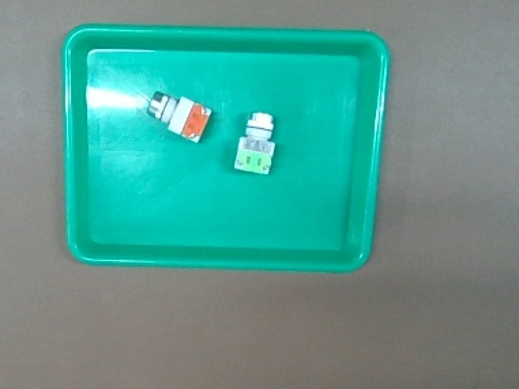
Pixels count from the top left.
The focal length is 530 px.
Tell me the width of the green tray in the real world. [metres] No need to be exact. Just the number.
0.33
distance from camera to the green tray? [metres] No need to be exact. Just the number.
0.60
